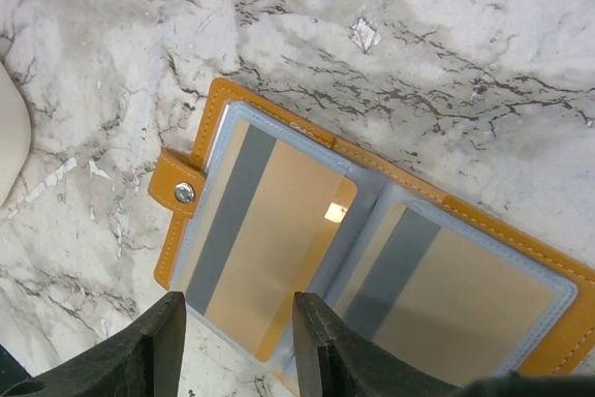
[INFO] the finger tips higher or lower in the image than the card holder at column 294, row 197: lower
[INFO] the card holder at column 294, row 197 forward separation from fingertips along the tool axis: 1.4 in
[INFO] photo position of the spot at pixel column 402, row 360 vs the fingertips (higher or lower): lower
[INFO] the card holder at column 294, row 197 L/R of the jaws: right
